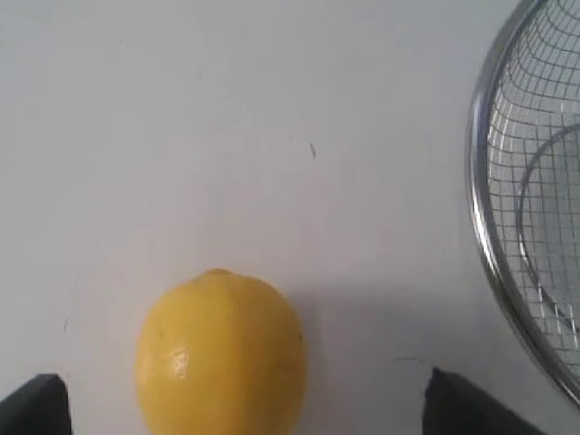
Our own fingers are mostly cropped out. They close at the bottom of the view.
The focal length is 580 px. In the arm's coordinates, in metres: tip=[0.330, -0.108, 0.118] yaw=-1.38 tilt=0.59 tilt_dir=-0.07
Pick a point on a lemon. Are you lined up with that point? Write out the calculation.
Lemon: pixel (220, 347)
Going straight down, the gripper lands at: (214, 403)
Gap right in the image ≈ 0.001 m
Gap up in the image ≈ 0.016 m
Image right, in the arm's axes = (cos(yaw), sin(yaw)) = (cos(-1.38), sin(-1.38)) = (0.190, -0.982)
Image up, in the arm's axes = (-sin(yaw), cos(yaw)) = (0.982, 0.190)
Move = gap right · image right + gap up · image up = 0.001 · (0.190, -0.982) + 0.016 · (0.982, 0.190) = (0.016, 0.002) m
New position = tip + move = (0.330, -0.108) + (0.016, 0.002) = (0.346, -0.106) m
Length of the move = √(0.016² + 0.002²) = 0.016 m
Lined up (within 0.02 m)? 0.016 < 0.02, so yes
